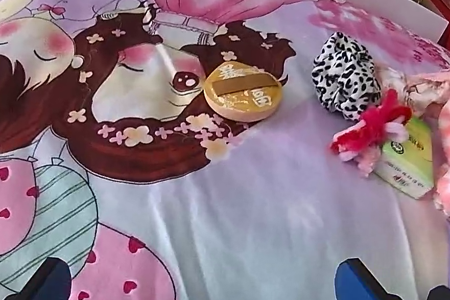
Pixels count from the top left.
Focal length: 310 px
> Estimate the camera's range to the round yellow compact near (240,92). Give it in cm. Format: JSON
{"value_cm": 19.3}
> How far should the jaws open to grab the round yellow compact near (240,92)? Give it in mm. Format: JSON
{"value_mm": 50}
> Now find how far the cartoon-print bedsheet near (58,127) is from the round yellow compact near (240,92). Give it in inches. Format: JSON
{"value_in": 4.6}
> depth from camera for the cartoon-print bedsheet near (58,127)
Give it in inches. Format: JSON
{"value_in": 7.1}
